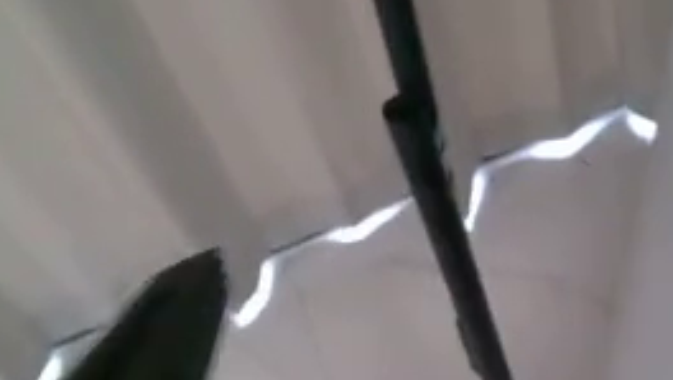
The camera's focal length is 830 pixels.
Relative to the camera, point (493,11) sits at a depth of 133.0 cm.
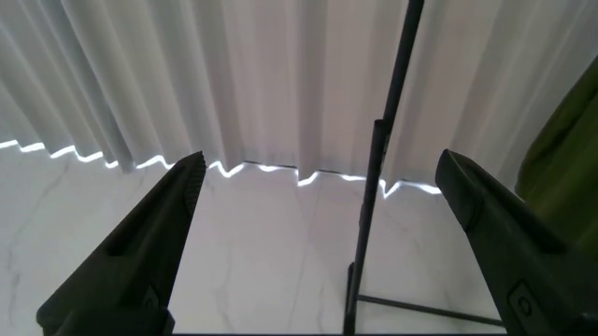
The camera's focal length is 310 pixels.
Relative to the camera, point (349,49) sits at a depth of 119.0 cm.
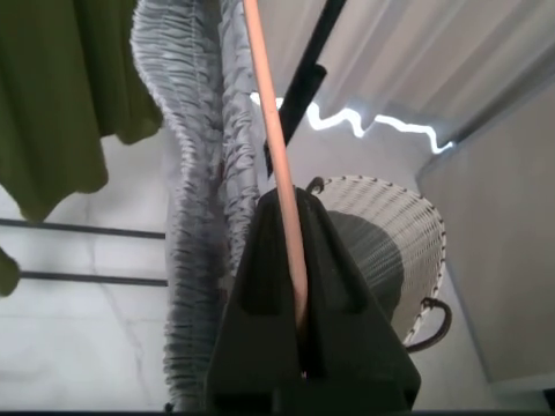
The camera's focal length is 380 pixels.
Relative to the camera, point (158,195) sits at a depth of 116.0 cm.
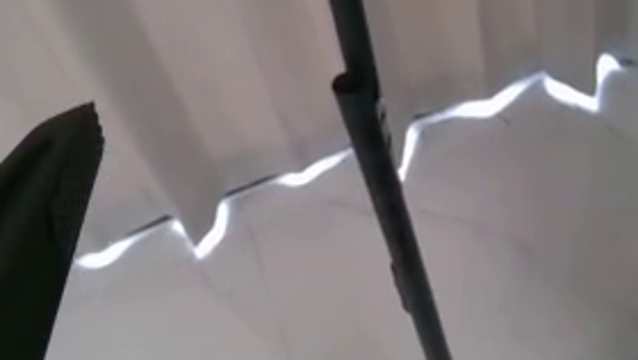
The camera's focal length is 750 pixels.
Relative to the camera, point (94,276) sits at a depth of 151.9 cm.
